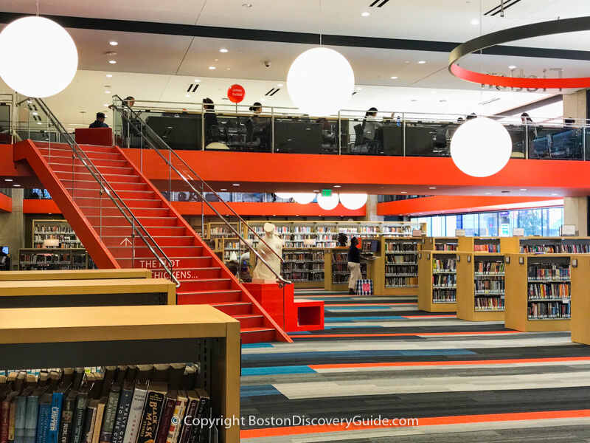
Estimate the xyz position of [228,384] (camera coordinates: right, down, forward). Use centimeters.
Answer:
(-19, 47, 180)

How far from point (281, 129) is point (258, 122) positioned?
55 centimetres

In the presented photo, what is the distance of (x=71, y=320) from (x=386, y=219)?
2775 centimetres

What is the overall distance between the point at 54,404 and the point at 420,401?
4.23m

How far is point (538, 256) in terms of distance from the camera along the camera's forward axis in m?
10.1

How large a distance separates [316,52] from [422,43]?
8.00 m

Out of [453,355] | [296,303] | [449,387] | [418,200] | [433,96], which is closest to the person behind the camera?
[449,387]

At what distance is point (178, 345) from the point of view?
1.96 meters

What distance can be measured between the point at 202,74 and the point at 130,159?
372 centimetres

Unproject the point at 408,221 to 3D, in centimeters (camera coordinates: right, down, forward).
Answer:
(543, -2, 2972)

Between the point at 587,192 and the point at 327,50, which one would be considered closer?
the point at 327,50

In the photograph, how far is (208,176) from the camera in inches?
526

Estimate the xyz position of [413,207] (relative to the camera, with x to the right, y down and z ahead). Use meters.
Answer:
(4.96, -0.57, 25.92)

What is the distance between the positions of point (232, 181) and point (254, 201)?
468 inches

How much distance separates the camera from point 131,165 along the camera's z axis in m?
12.3

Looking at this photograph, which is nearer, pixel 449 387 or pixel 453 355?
pixel 449 387

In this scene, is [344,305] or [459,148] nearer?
[459,148]

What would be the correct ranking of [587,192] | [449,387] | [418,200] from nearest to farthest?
[449,387] < [587,192] < [418,200]

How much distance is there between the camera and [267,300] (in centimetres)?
955

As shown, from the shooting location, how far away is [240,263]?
11.5 metres

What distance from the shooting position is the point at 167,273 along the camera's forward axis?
8430mm

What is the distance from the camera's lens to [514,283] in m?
9.85

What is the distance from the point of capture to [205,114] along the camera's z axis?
13453mm
